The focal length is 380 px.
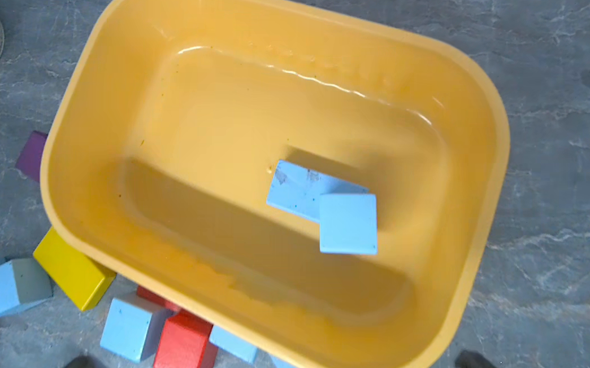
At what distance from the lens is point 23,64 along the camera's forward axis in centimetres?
31.3

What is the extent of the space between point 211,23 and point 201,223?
0.423 ft

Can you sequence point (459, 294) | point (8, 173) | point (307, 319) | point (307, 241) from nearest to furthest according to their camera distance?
point (459, 294) < point (307, 319) < point (307, 241) < point (8, 173)

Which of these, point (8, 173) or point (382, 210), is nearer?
point (382, 210)

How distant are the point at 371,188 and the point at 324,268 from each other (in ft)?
0.19

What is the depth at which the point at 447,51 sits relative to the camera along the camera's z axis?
18.8 centimetres

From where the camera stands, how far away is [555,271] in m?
0.23

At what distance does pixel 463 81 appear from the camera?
194 mm

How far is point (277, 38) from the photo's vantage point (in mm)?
237

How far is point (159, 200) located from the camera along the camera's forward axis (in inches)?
10.74

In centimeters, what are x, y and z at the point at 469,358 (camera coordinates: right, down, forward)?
(4.2, 3.9, 9.6)

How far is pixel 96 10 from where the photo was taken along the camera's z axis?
30.6cm

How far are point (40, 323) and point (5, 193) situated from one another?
10.3 cm

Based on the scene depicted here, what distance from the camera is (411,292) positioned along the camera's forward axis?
23.9cm

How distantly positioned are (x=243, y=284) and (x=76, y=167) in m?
0.13

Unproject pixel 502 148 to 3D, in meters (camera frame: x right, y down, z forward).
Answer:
(0.096, -0.016, 0.181)

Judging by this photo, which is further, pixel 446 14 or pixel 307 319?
pixel 446 14

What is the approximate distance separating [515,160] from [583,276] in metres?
0.07

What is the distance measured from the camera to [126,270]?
204 mm

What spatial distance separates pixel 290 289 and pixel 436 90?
14.5 cm

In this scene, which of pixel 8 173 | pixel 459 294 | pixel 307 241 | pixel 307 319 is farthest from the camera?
pixel 8 173

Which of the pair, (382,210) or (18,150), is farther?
(18,150)

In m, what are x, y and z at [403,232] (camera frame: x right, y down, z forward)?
(0.067, 0.028, 0.244)
